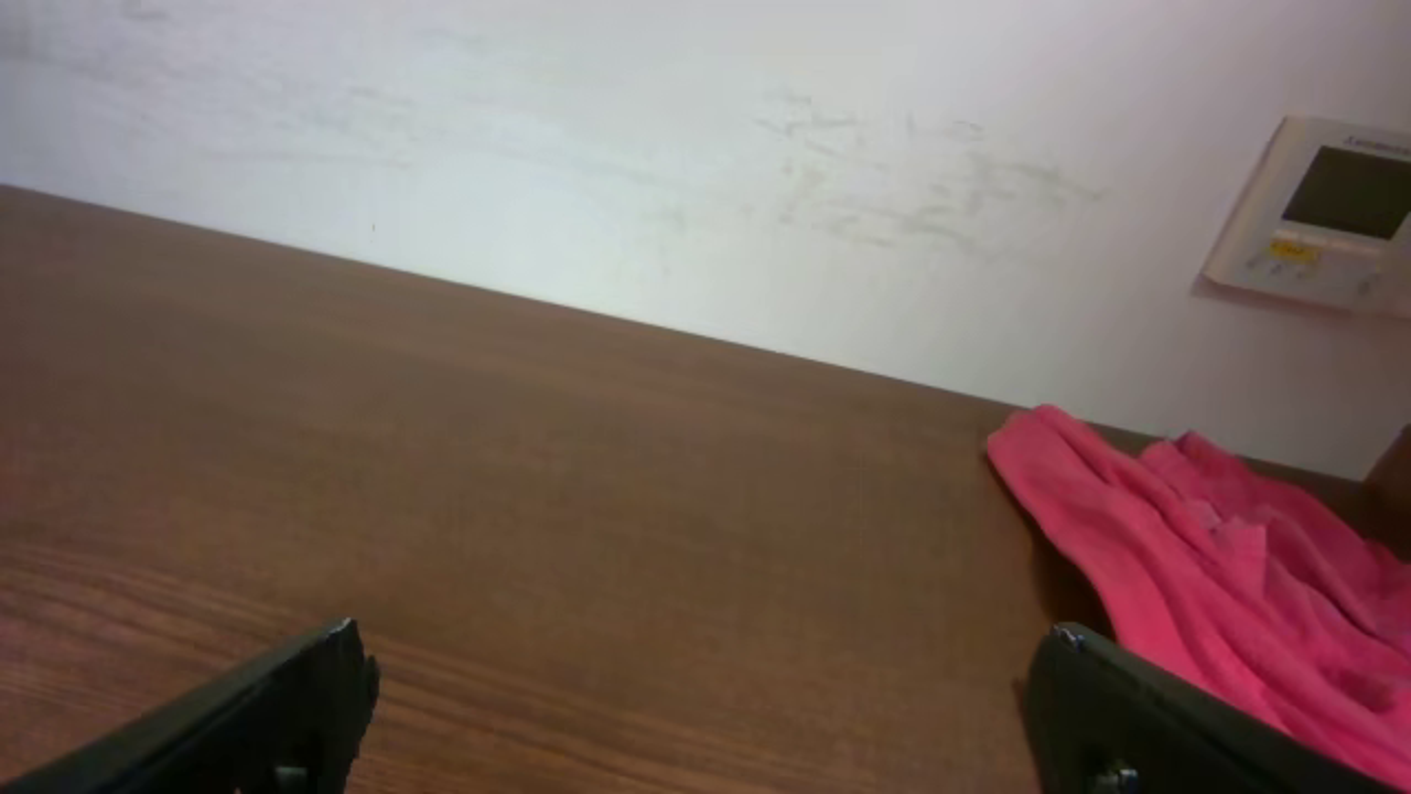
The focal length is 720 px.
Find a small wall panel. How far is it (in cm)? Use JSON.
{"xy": [1323, 210], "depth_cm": 51.7}
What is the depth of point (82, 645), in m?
0.271
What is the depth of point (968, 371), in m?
0.617
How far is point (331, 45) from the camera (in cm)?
56.1
